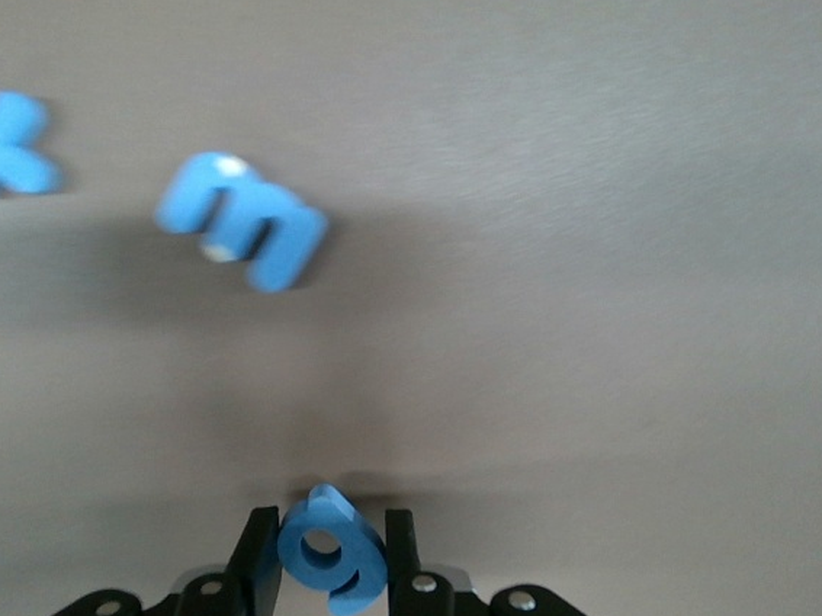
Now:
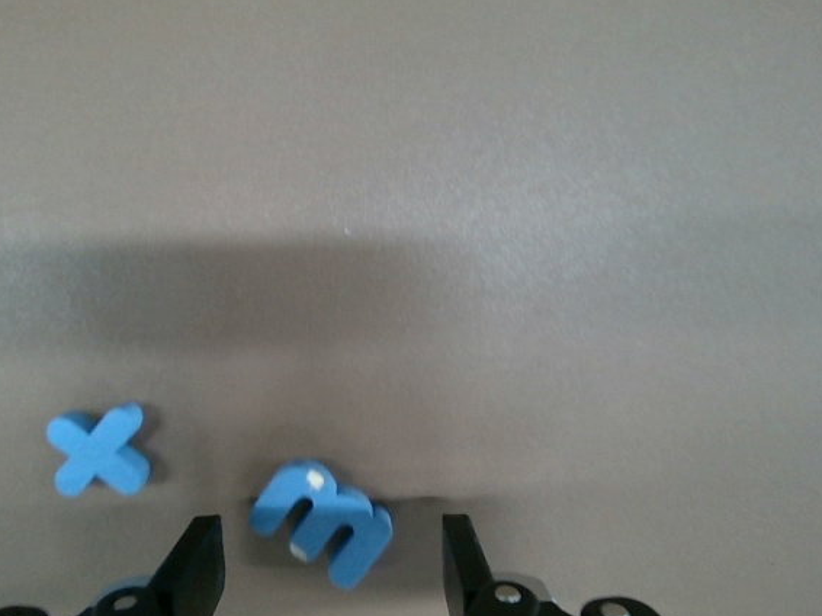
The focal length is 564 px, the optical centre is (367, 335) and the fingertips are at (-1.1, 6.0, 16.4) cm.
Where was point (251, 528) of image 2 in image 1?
[155, 221]
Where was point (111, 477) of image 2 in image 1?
[8, 176]
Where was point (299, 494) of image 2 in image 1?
[213, 180]
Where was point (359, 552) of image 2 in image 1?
[286, 246]
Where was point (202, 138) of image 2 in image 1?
out of view
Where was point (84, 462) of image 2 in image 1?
out of view
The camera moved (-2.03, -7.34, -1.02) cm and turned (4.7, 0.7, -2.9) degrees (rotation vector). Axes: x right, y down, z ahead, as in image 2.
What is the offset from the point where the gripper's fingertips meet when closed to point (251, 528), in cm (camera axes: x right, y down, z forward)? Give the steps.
Same point in image 1: (155, 221)
Lens distortion: small
Corrected for the turn = (155, 221) rotated by (-4.7, -0.7, 2.9) degrees = (155, 257)
Disparity in y = 257 − 528 = -271 px
Pixels from centre = 257 − 335 = -78 px
Depth = (focal length × move down − pixels from centre × move ahead) ÷ disparity = (564 × (-7.34) − (-78) × (-1.02)) ÷ (-271) = (-4139.76 − 79.56) ÷ (-271) = -4219.32 ÷ (-271) = 15.6 cm
Right of the camera = (x − centre x) × depth ÷ focal length = (251 − 367) × 15.6 ÷ 564 = -3.2 cm
Down from the camera = (y − centre y) × depth ÷ focal length = (528 − 335) × 15.6 ÷ 564 = 5.3 cm
Offset = (right, down, depth) − fingertips = (-3.2, 5.3, 15.6) − (-1.1, 6.0, 16.4) = (-2.1, -0.7, -0.8) cm
Is that point where the fingertips would close? maybe
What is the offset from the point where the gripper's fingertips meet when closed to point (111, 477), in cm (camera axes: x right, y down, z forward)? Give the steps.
Same point in image 1: (8, 176)
Lens distortion: small
Corrected for the turn = (8, 176) rotated by (-4.7, -0.7, 2.9) degrees = (13, 206)
Disparity in y = 206 − 477 = -271 px
Pixels from centre = 206 − 335 = -129 px
Depth = (focal length × move down − pixels from centre × move ahead) ÷ disparity = (564 × (-7.34) − (-129) × (-1.02)) ÷ (-271) = (-4139.76 − 131.58) ÷ (-271) = -4271.34 ÷ (-271) = 15.8 cm
Right of the camera = (x − centre x) × depth ÷ focal length = (111 − 367) × 15.8 ÷ 564 = -7.2 cm
Down from the camera = (y − centre y) × depth ÷ focal length = (477 − 335) × 15.8 ÷ 564 = 4.0 cm
Offset = (right, down, depth) − fingertips = (-7.2, 4.0, 15.8) − (-1.1, 6.0, 16.4) = (-6.1, -2.0, -0.6) cm
Is that point where the fingertips would close? no
